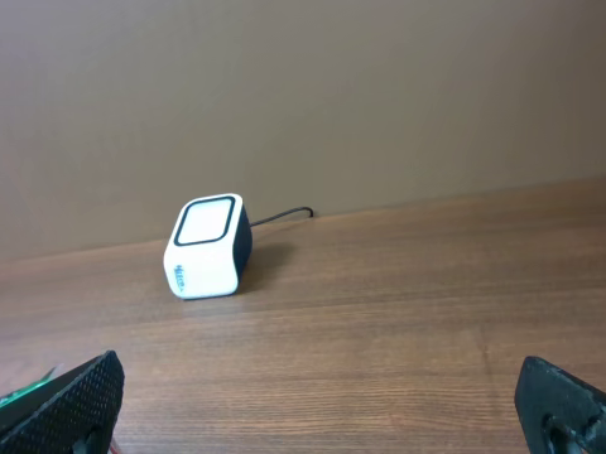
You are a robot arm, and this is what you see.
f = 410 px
<question>How far from the camera would you say the surface at (234, 72) is? Answer in m. Tell me briefly.</question>
<answer>In camera coordinates, the surface at (234, 72) has a depth of 0.569 meters.</answer>
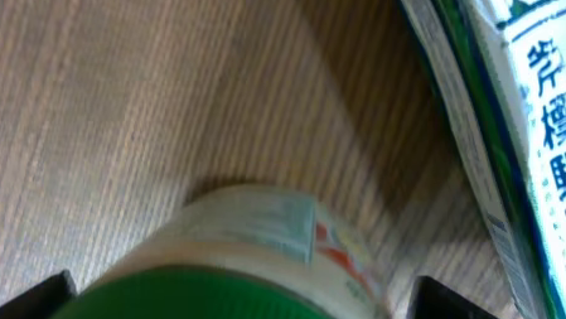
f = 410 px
<question>How far from the camera would you say the surface at (438, 240) is? Answer in m. Tell me briefly.</question>
<answer>In camera coordinates, the surface at (438, 240) has a depth of 0.117 meters.</answer>
